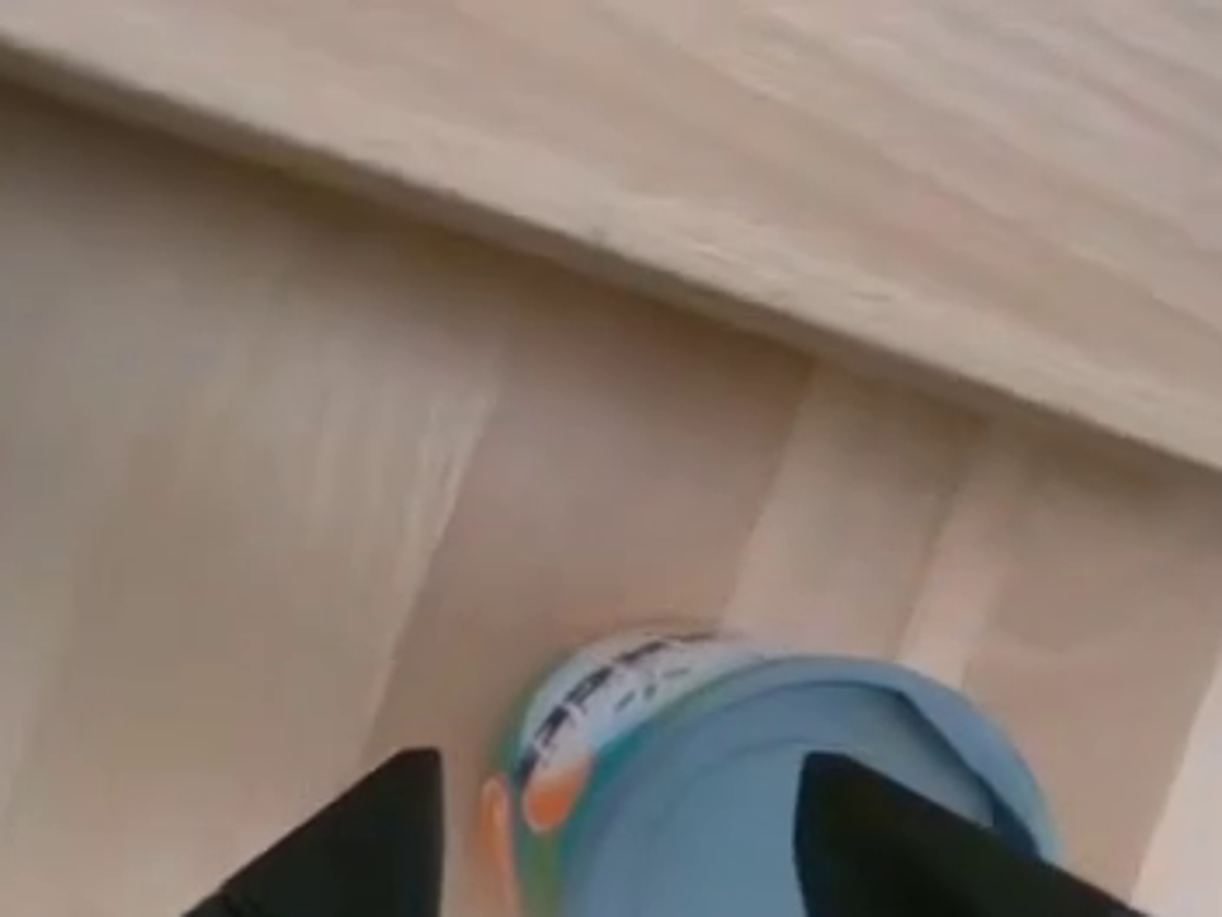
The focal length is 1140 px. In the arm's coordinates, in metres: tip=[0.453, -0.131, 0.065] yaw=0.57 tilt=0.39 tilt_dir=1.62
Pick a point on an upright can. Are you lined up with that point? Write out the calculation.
Upright can: at (737, 901)
Going straight down, the gripper lands at: (561, 772)
Offset right in the picture ~ 0.021 m
Offset up in the picture ~ -0.016 m
Picture right, in the arm's axes = (cos(yaw), sin(yaw)) = (cos(0.57), sin(0.57)) = (0.842, 0.540)
Picture up, in the arm's axes = (-sin(yaw), cos(yaw)) = (-0.540, 0.842)
Move = offset right * picture right + offset up * picture up = 0.021 * (0.842, 0.540) + (-0.016) * (-0.540, 0.842) = (0.026, -0.002) m
New position = tip + move = (0.453, -0.131) + (0.026, -0.002) = (0.479, -0.133) m
Distance to move = sqrt(0.026**2 + (-0.002)**2) = 0.026 m
Lined up (within 0.02 m)? 0.026 >= 0.02, so no
